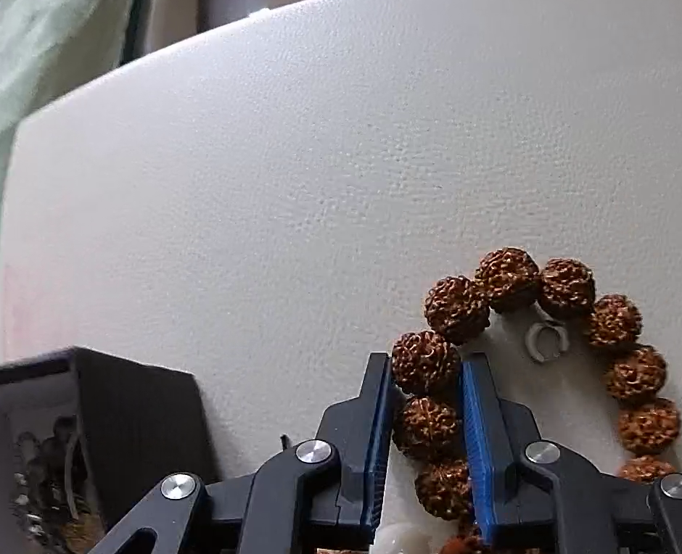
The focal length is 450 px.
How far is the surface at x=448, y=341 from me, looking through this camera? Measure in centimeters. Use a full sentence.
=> The distance between the lens and the surface at x=448, y=341 is 11.3 cm.
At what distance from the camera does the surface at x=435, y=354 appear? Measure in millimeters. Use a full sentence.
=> In this image, the depth of the surface at x=435, y=354 is roughly 110 mm.
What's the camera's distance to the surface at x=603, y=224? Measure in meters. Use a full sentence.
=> From where the picture was taken, the surface at x=603, y=224 is about 0.126 m away.
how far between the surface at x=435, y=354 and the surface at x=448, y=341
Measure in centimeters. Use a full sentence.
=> The actual distance between the surface at x=435, y=354 and the surface at x=448, y=341 is close to 0.6 cm.
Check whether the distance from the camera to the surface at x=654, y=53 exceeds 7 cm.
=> Yes.
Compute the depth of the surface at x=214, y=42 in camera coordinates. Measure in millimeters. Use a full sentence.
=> From where the picture was taken, the surface at x=214, y=42 is about 178 mm away.
